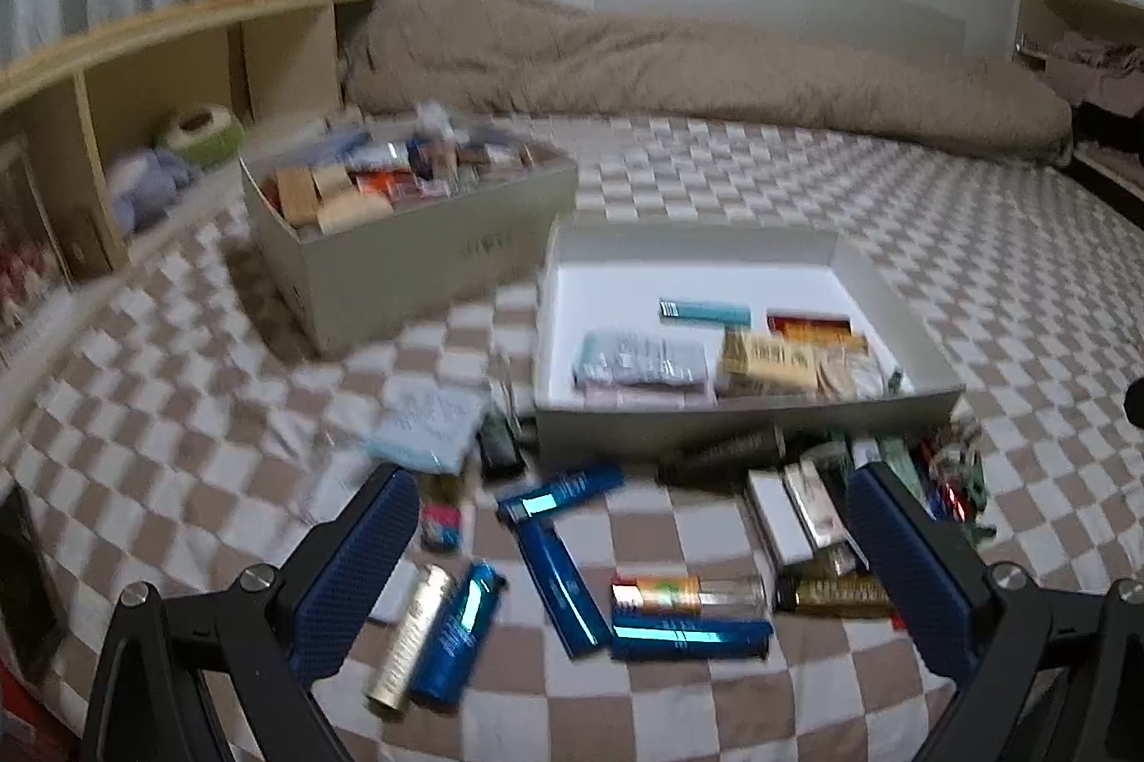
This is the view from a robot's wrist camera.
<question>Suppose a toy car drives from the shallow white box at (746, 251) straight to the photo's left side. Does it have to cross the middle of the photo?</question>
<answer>yes</answer>
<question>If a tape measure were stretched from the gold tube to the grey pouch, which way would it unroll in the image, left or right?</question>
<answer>right</answer>
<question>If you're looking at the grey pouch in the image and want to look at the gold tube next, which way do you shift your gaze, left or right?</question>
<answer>left</answer>
